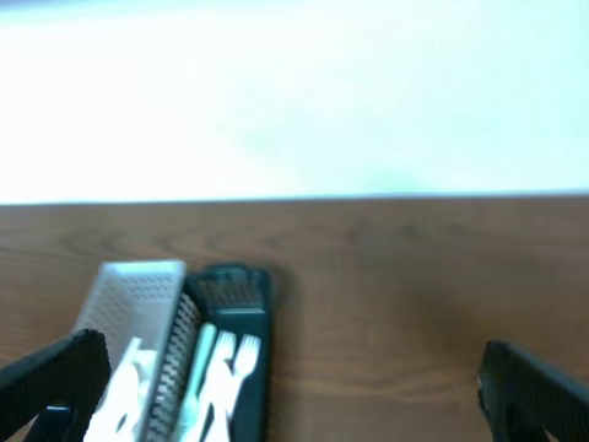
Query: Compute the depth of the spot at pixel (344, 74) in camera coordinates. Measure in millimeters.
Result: 543
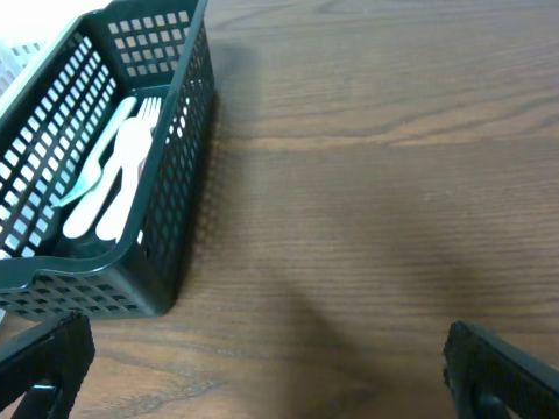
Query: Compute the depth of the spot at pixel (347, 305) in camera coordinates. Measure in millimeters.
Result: 225
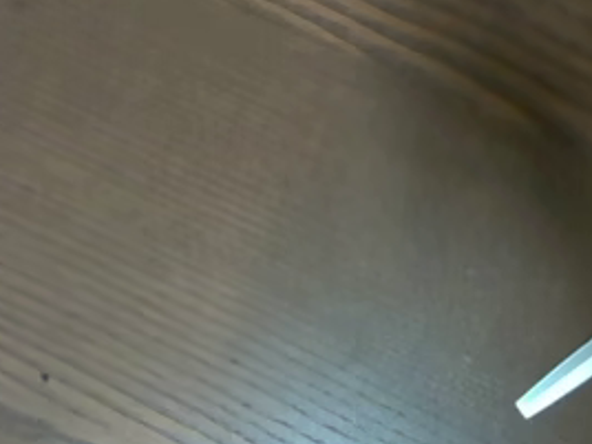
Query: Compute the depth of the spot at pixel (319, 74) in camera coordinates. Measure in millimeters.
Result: 306
